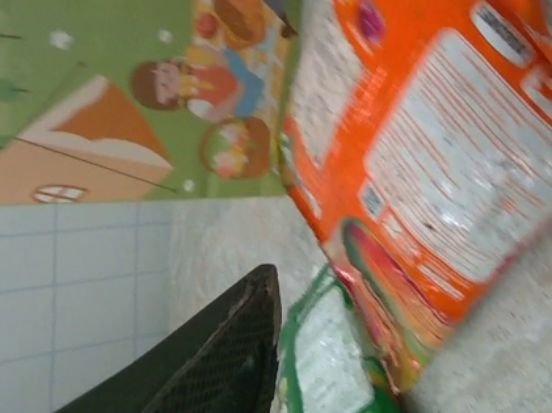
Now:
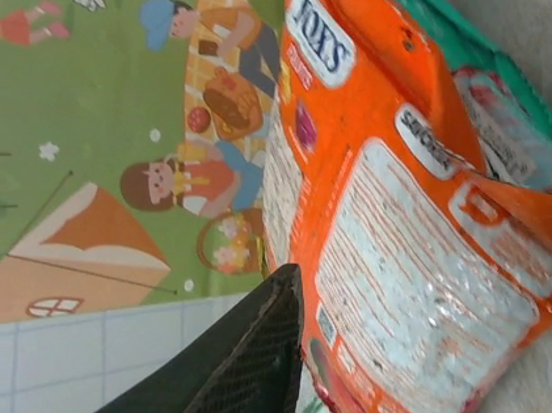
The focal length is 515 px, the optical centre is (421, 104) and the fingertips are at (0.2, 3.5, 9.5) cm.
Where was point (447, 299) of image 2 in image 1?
[514, 163]
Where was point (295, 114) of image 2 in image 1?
[358, 11]
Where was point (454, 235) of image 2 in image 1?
[527, 109]
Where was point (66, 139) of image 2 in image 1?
[77, 29]
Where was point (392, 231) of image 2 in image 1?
[464, 109]
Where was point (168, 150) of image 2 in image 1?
[176, 52]
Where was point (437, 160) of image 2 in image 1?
[512, 49]
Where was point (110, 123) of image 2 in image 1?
[121, 19]
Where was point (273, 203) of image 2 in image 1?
[314, 98]
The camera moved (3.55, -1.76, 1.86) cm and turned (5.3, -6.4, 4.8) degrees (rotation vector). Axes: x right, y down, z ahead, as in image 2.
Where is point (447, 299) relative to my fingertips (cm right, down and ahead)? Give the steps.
Match in image 1: (514, 163)
Lens distortion: small
Without the rotation = (514, 163) rotated by (-5.3, 6.4, -4.8) degrees = (584, 203)
Shift in x = 584 - 447 = 137 px
Pixels from centre = 584 - 421 = 163 px
Depth = (focal length · move right - pixels from centre · move ahead) / shift = (515 · 3.55 - 163 · 1.86) / 137 = (1828.25 - 303.18) / 137 = 1525.07 / 137 = 11.1 cm
Right of the camera = (x - centre x) · depth / focal length = (447 - 421) · 11.1 / 515 = 0.6 cm
Down from the camera = (y - centre y) · depth / focal length = (299 - 104) · 11.1 / 515 = 4.2 cm
From the fingertips = (right, down, depth) - fingertips = (0.6, 4.2, 11.1) - (0.2, 3.5, 9.5) = (0.4, 0.7, 1.6) cm
Would closing now pinch that exact spot? maybe
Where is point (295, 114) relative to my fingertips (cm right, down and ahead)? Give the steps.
Match in image 1: (358, 11)
Lens distortion: small
Without the rotation = (358, 11) rotated by (-5.3, 6.4, -4.8) degrees = (411, 63)
Shift in x = 411 - 295 = 116 px
Pixels from centre = 411 - 421 = -10 px
Depth = (focal length · move right - pixels from centre · move ahead) / shift = (515 · 3.55 - (-10) · 1.86) / 116 = (1828.25 - (-18.6)) / 116 = 1846.85 / 116 = 15.9 cm
Right of the camera = (x - centre x) · depth / focal length = (295 - 421) · 15.9 / 515 = -3.9 cm
Down from the camera = (y - centre y) · depth / focal length = (114 - 104) · 15.9 / 515 = 0.3 cm
From the fingertips = (right, down, depth) - fingertips = (-3.9, 0.3, 15.9) - (0.2, 3.5, 9.5) = (-4.1, -3.2, 6.4) cm
Would closing now pinch that exact spot? no
